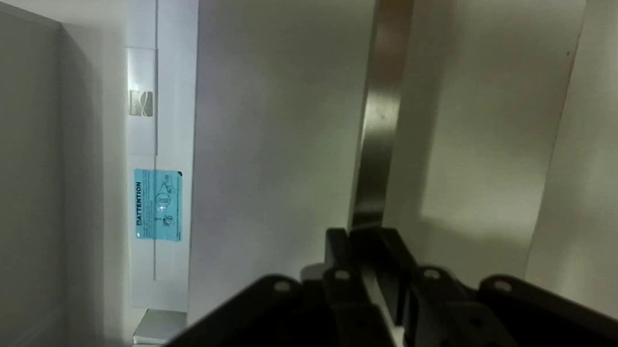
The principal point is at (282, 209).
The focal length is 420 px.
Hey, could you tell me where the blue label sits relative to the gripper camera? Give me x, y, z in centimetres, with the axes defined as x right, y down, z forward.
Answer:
(-16.0, -3.2, 54.0)
